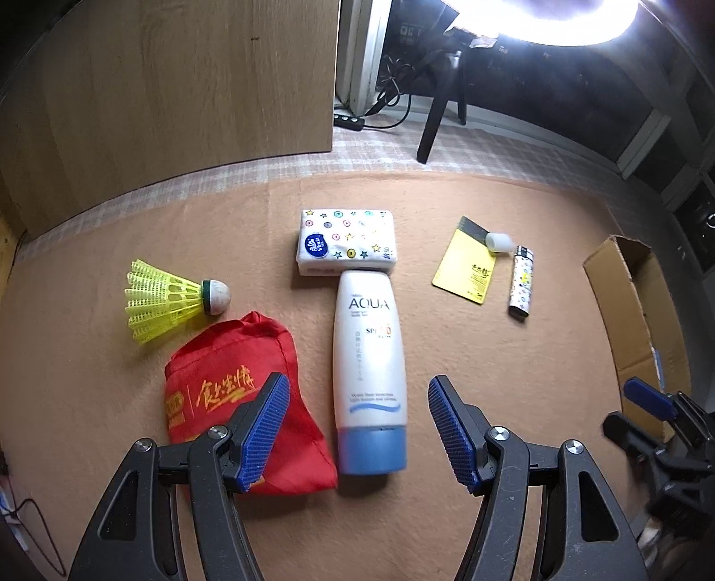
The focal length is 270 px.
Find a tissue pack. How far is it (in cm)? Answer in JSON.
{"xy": [346, 243], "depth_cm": 24.5}
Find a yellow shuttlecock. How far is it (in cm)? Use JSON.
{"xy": [170, 301], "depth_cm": 18.7}
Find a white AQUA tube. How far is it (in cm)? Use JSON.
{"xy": [369, 358], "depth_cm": 20.5}
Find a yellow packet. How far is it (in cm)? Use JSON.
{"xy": [467, 270], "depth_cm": 27.1}
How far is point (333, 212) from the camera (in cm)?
25.9
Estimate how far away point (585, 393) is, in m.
0.22
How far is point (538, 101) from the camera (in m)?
0.38
